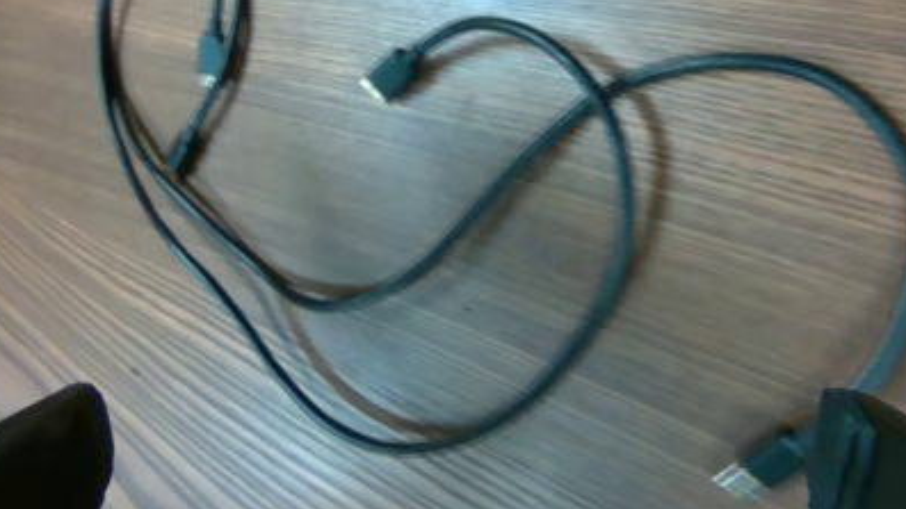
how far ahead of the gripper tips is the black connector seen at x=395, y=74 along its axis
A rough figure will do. 23 centimeters
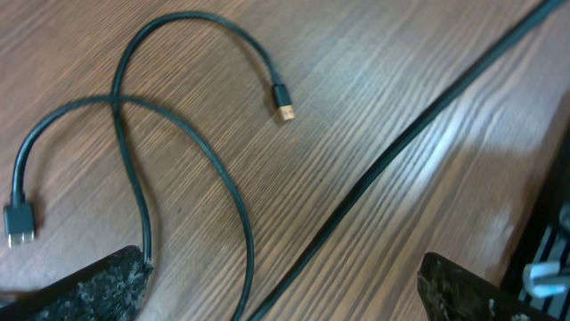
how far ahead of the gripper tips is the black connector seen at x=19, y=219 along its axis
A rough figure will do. 8 centimeters
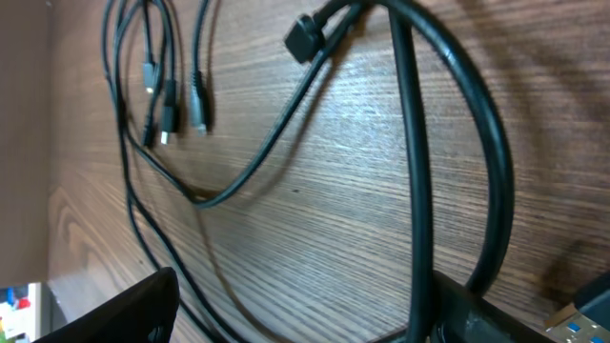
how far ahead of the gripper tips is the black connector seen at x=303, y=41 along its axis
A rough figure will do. 8 centimeters
